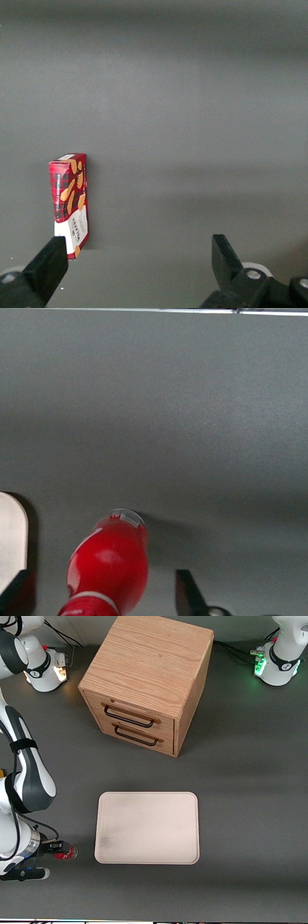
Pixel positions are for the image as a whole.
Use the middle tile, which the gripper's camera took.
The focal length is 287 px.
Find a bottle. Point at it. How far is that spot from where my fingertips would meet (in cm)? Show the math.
Where the fingertips would meet: pixel (101, 578), depth ≈ 15.5 cm
Bottle: pixel (105, 584), depth ≈ 14.2 cm
Forward = object depth - fingertip depth = 14.2 - 15.5 = -1.3 cm
Right of the fingertips ≈ 0.3 cm
Down from the fingertips ≈ -0.2 cm
Distance = √(forward² + right² + down²) = √((-1.3)² + 0.3² + (-0.2)²) = 1.3 cm
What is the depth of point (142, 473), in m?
0.288
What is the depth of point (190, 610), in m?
0.104
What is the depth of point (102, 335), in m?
0.283
